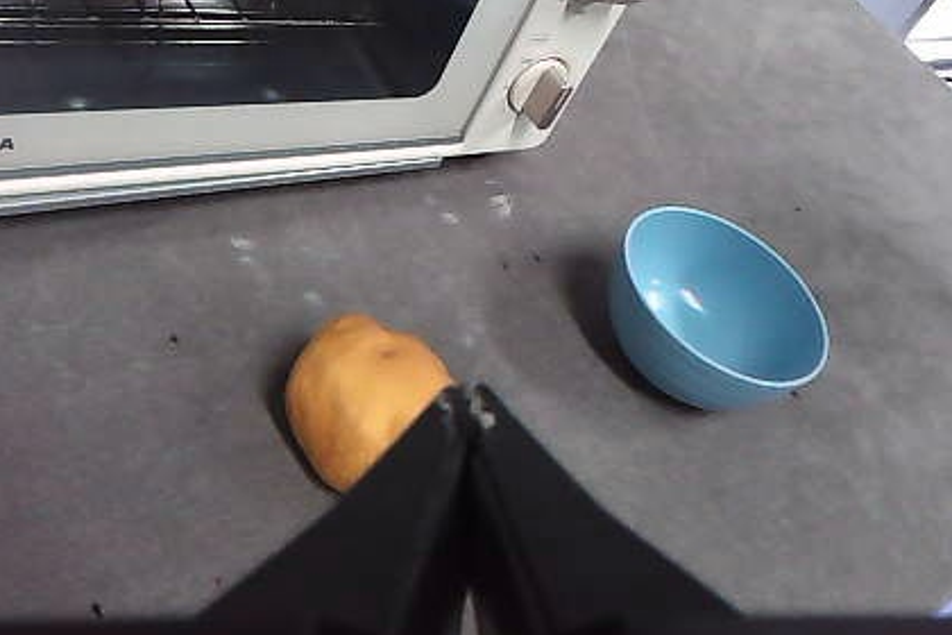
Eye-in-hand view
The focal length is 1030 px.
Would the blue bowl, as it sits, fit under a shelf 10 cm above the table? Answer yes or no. yes
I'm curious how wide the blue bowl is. Somewhere near 11.6 cm.
